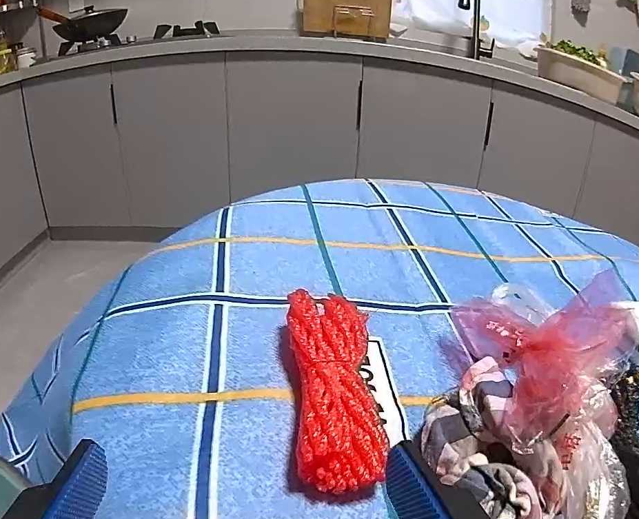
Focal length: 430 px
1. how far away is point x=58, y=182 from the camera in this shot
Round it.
approx. 1.5 meters
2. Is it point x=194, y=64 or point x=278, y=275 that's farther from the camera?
point x=194, y=64
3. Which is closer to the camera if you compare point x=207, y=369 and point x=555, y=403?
point x=555, y=403
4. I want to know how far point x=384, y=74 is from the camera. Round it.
approx. 1.2 meters
